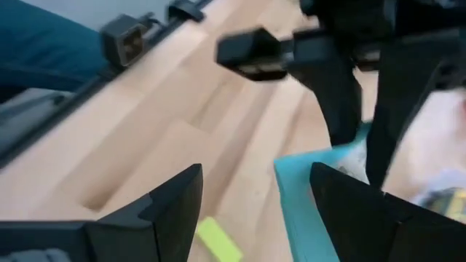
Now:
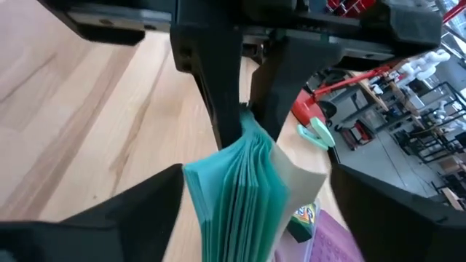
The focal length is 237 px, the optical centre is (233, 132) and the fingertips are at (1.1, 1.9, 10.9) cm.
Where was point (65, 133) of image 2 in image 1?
[236, 138]
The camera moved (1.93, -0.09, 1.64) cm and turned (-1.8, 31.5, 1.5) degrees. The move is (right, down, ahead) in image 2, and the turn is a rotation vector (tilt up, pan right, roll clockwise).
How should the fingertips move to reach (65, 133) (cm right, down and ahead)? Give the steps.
In image 1: (236, 138)
Lens distortion: small, but there's too little parallax to triangulate reliably
Depth ≈ 23.3 cm
Right of the camera ≈ -16.8 cm
Down from the camera ≈ 0.1 cm
Offset = (right, down, depth) - fingertips = (-16.8, 0.1, 23.3) - (1.1, 1.9, 10.9) = (-17.9, -1.8, 12.4) cm
Between the fingers? no
